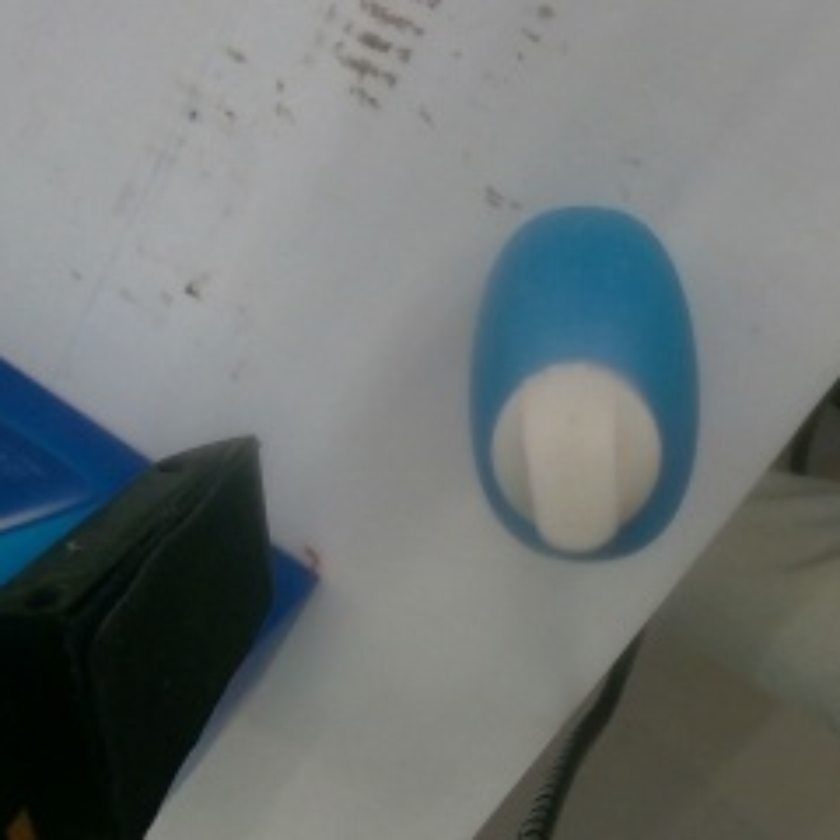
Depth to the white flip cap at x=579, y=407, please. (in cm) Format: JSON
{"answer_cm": 14.3}
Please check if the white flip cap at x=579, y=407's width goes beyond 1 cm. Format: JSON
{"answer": true}
